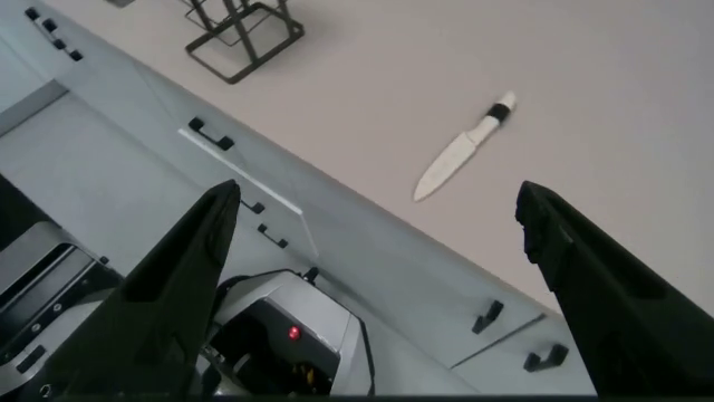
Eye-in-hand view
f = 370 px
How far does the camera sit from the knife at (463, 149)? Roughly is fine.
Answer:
42 centimetres
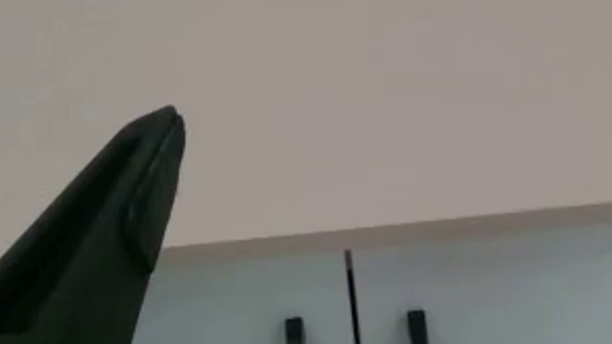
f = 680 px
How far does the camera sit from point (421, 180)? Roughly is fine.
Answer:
41 centimetres
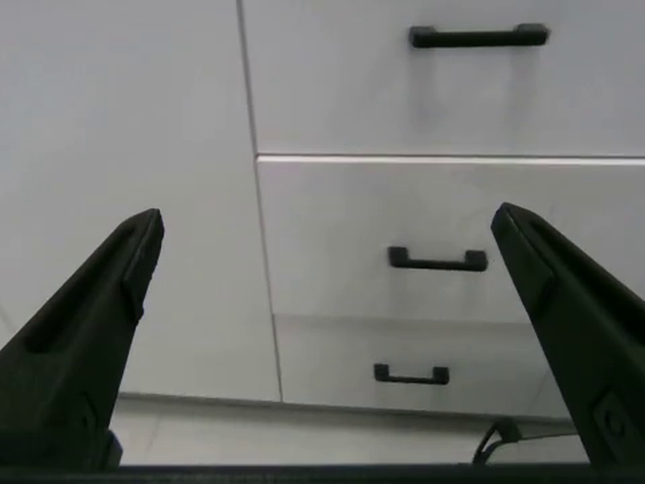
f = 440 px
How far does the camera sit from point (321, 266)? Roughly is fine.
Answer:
49 centimetres
